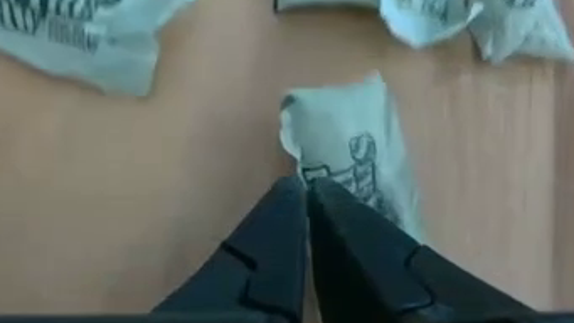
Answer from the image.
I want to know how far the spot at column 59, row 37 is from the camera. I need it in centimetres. about 10.8 cm
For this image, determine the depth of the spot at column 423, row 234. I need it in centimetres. about 11.7 cm
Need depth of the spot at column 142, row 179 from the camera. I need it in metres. about 0.110 m
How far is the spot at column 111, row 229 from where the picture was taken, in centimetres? about 10.6 cm
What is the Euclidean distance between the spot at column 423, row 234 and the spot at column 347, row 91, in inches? about 1.3 in
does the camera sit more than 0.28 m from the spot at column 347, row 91 nope
